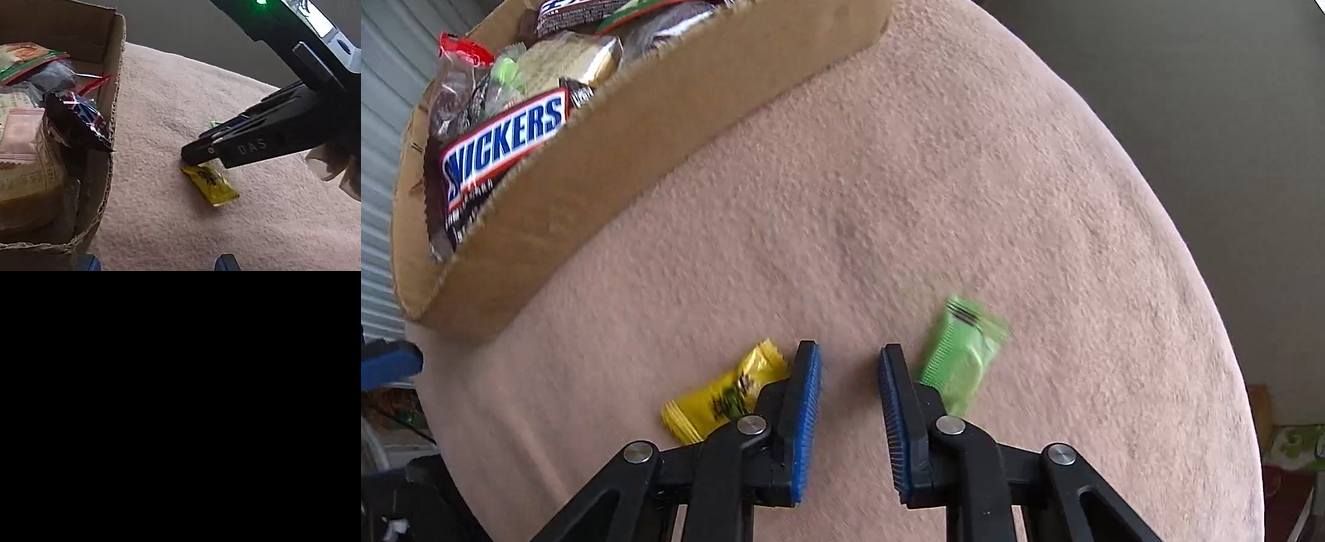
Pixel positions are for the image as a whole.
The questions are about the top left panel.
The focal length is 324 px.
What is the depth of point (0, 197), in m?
0.140
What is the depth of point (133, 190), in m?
0.225
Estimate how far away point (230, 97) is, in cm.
35.0
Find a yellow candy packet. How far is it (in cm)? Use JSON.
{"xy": [211, 185], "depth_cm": 24.2}
